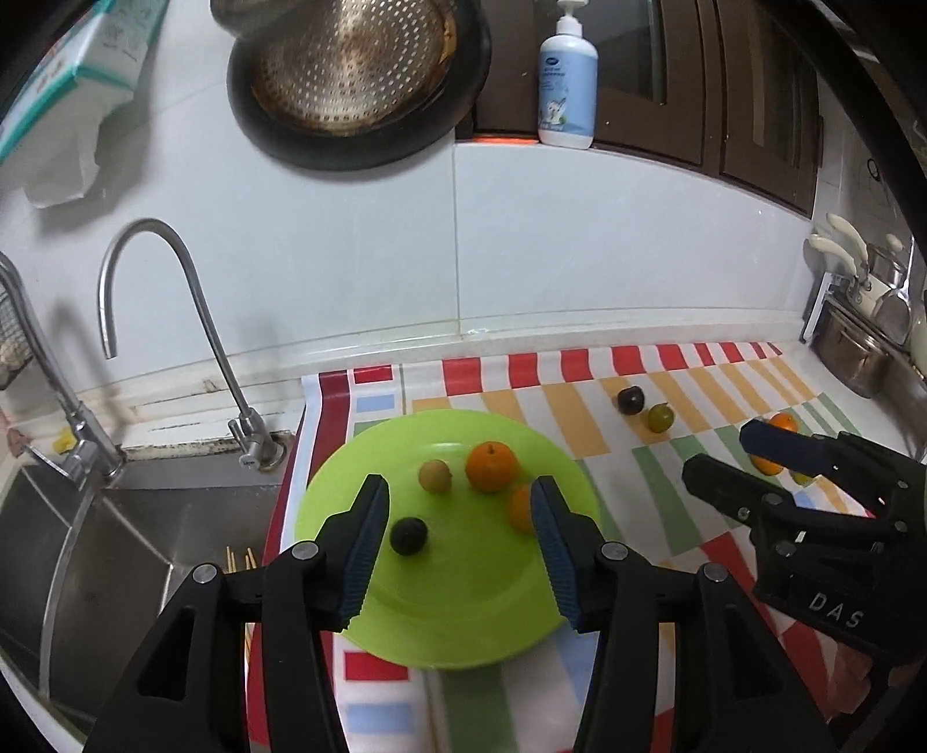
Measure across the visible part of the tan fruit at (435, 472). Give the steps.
Actual size: about 2.7 cm
Endpoints: (435, 459), (435, 494)
Size in the image = 494 - 459 = 35 px
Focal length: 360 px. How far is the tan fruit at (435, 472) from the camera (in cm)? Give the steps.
Distance from the camera = focal length * actual size / size in the image = 360 * 2.7 / 35 = 27.8 cm
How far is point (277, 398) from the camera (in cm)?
37.5
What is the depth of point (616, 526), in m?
0.244
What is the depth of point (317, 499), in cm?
25.3
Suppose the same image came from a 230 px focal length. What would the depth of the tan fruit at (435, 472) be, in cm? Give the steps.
Distance from the camera = focal length * actual size / size in the image = 230 * 2.7 / 35 = 17.7 cm
